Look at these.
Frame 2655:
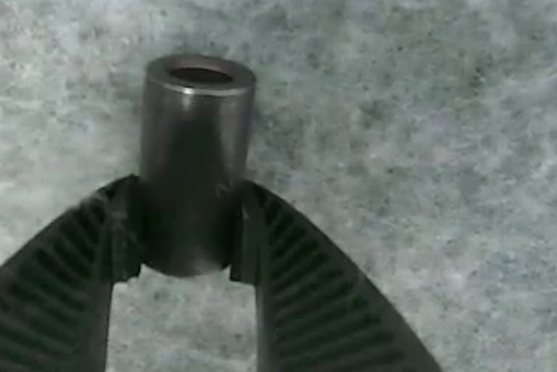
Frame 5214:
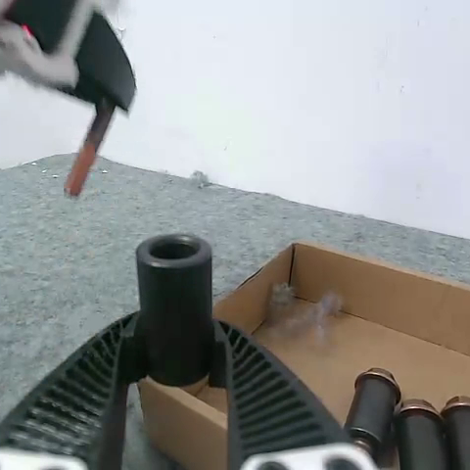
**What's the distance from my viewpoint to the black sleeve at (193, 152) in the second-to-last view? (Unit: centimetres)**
roughly 10.7 centimeters

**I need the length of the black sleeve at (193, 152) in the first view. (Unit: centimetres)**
roughly 3.9 centimeters

